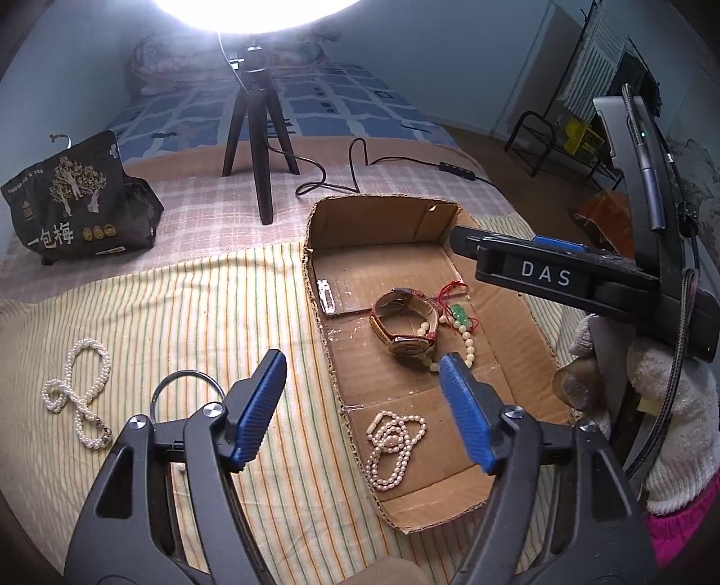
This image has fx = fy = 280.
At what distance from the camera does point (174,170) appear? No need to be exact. Approx. 33 centimetres.
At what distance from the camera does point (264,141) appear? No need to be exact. Approx. 26 centimetres.
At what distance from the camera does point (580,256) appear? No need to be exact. Approx. 9 centimetres.
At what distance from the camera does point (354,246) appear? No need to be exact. Approx. 29 centimetres.
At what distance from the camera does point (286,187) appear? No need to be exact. Approx. 35 centimetres.
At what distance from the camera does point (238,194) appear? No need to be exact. Approx. 32 centimetres.
